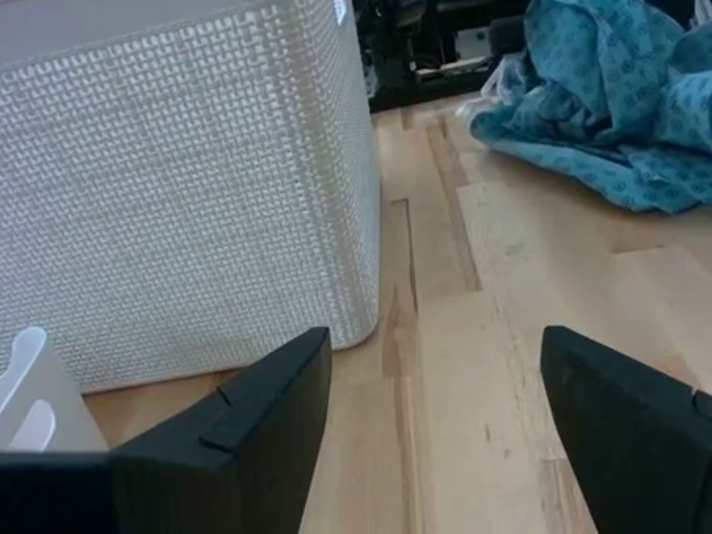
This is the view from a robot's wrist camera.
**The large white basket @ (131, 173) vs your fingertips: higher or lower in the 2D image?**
Higher

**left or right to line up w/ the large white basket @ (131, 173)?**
Left

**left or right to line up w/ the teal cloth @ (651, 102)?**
Right

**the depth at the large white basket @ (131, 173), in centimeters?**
About 25.3 cm

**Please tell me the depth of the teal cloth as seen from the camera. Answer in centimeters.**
About 38.1 cm

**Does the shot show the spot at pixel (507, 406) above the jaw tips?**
No

